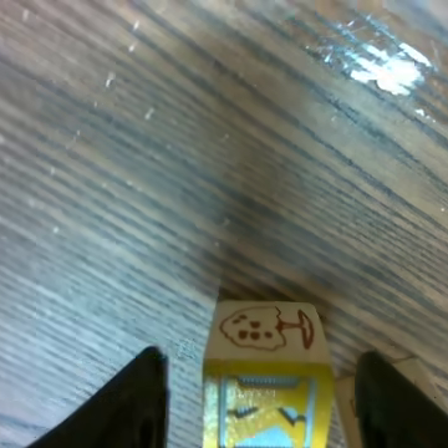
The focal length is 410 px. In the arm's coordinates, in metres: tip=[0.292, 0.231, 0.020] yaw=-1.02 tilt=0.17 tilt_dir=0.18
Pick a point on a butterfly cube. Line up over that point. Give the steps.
Butterfly cube: at (268, 372)
Where the gripper would land: (270, 370)
Gap right in the image ≈ -0.001 m
Gap up in the image ≈ 0.001 m
Image right, in the arm's axes = (cos(yaw), sin(yaw)) = (cos(-1.02), sin(-1.02)) = (0.523, -0.852)
Image up, in the arm's axes = (-sin(yaw), cos(yaw)) = (0.852, 0.523)
Move = gap right * image right + gap up * image up = -0.001 * (0.523, -0.852) + 0.001 * (0.852, 0.523) = (0.000, 0.001) m
Target = tip + move = (0.292, 0.231) + (0.000, 0.001) = (0.292, 0.232) m
Length of the move = sqrt(0.000^2 + 0.001^2) = 0.001 m
Lined up already (within 0.02 m)? 0.001 < 0.02, so yes
